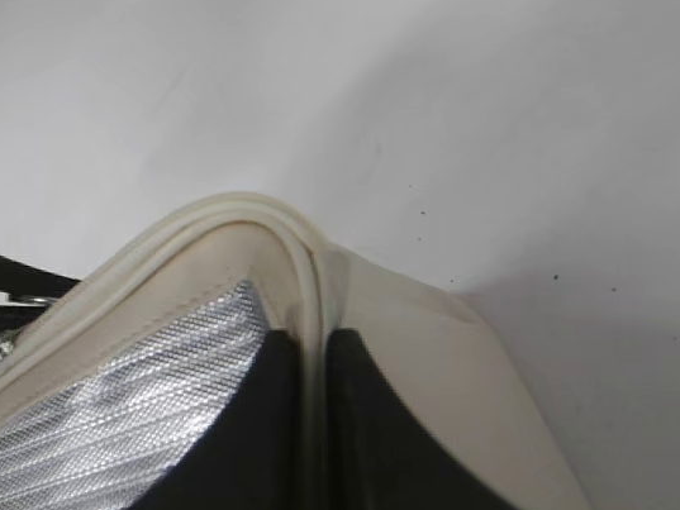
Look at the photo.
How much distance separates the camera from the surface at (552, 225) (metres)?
about 0.221 metres
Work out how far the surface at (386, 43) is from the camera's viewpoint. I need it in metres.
about 0.274 metres
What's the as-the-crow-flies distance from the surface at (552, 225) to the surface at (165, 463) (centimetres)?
about 15.0 centimetres
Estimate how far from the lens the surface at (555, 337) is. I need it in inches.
about 8.4 inches
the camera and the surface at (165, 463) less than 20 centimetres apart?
yes
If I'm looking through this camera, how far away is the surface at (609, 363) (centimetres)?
about 20.4 centimetres
